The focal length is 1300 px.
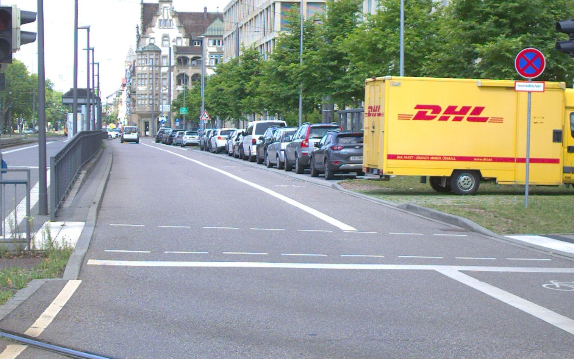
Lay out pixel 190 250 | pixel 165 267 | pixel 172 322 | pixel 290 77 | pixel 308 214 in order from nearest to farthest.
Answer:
pixel 172 322
pixel 165 267
pixel 190 250
pixel 308 214
pixel 290 77

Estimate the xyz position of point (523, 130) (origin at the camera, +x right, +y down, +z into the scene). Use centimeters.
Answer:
(565, -116, 3119)

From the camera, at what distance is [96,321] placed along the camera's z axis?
30.3 feet

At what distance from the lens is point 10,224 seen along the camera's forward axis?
16.8m

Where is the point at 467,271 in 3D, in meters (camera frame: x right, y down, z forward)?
(1.74, 0.89, 12.60)

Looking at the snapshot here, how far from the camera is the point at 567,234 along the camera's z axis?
1761 cm

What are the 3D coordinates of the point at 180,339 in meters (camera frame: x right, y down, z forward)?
(-0.71, 1.05, 8.63)

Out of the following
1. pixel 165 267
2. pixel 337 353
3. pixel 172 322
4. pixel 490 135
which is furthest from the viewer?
pixel 490 135

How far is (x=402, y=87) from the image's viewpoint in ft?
101

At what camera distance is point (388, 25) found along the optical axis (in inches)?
1893

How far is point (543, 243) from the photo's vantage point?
16.2 meters

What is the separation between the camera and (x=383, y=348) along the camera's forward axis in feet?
27.6

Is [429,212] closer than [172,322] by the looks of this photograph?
No

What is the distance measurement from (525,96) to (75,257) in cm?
2010

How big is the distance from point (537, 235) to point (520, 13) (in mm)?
19778

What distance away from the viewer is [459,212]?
21648 mm

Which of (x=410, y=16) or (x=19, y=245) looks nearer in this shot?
(x=19, y=245)

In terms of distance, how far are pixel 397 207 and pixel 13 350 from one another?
14636mm

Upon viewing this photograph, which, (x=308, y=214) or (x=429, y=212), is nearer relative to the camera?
(x=308, y=214)

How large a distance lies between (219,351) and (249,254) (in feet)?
17.6

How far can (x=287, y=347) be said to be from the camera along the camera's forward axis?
833 cm

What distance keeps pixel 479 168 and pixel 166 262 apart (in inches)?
762

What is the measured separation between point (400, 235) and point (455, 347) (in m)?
8.02
